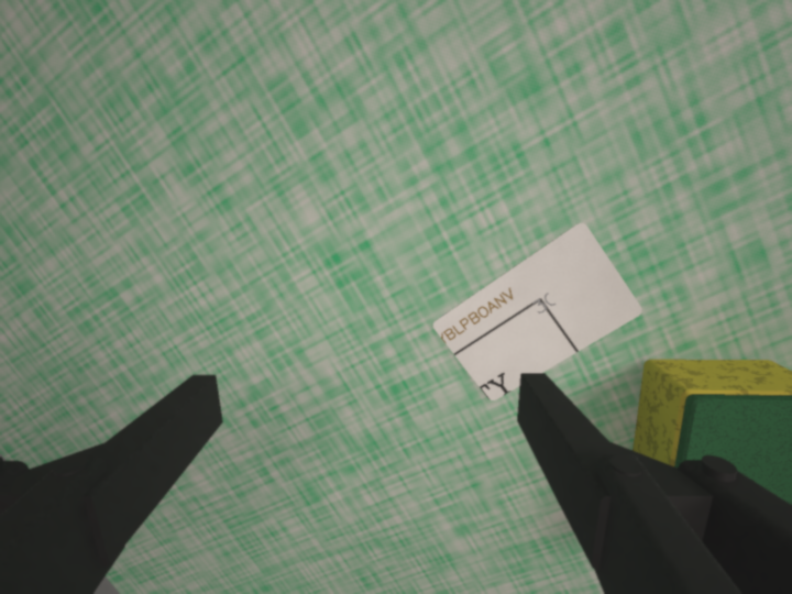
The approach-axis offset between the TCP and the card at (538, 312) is 8.6 cm.
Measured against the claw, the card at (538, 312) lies right.
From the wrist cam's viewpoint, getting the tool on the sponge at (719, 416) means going down.
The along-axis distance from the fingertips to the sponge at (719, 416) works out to 4.1 cm.
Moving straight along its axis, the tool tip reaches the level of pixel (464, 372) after 9.0 cm.
